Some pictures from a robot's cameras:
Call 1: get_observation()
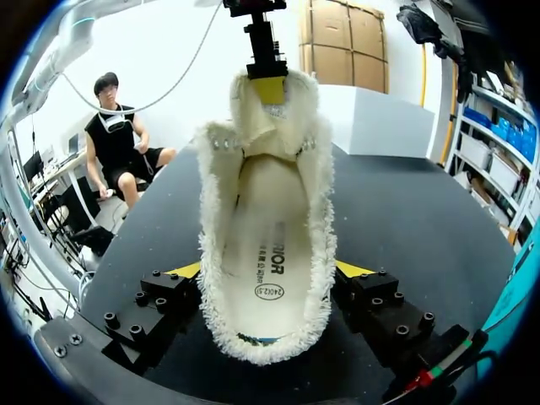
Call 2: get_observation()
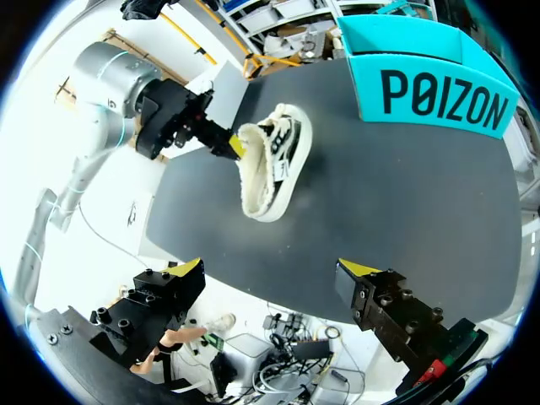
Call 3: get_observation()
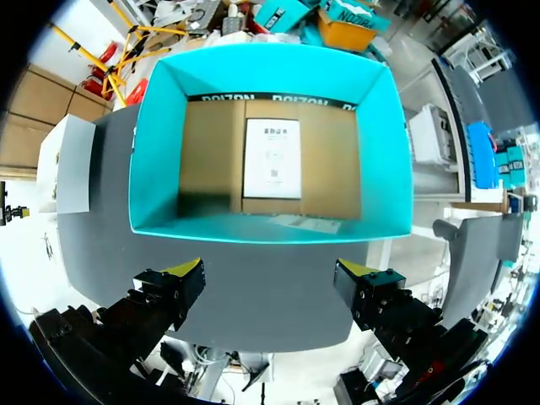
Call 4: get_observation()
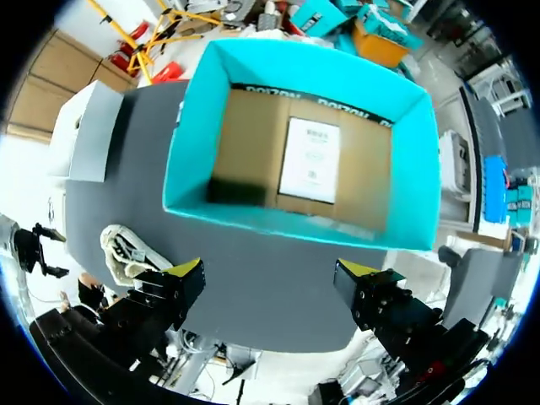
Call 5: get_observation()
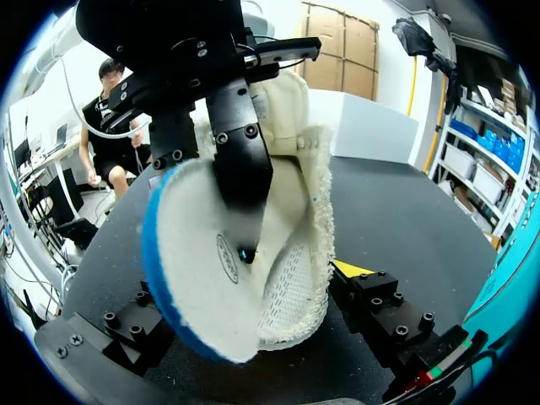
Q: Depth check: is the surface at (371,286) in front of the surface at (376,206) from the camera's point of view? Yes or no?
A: Yes.
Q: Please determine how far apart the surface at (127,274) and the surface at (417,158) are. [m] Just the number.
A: 2.373
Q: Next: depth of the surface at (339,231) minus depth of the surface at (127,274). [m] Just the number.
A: 0.067
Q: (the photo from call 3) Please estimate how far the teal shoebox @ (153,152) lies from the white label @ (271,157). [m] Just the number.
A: 0.222
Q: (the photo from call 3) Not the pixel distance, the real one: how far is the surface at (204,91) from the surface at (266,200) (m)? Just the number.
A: 0.264
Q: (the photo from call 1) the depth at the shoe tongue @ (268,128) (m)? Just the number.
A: 0.160
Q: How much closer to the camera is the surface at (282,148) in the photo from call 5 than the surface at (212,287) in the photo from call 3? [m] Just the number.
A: 0.233
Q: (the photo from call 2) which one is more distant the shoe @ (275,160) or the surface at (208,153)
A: surface at (208,153)
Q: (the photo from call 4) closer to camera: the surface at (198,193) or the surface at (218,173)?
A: surface at (198,193)
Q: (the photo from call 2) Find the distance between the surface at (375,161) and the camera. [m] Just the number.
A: 0.274
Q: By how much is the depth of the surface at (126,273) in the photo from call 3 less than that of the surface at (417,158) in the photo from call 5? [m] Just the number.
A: 1.166
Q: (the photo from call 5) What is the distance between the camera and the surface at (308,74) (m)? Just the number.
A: 1.120
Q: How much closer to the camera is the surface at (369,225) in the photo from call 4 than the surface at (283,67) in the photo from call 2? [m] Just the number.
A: 1.468
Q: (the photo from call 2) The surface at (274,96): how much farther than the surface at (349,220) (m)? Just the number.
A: 0.205
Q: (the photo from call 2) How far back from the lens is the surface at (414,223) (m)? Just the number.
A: 0.210
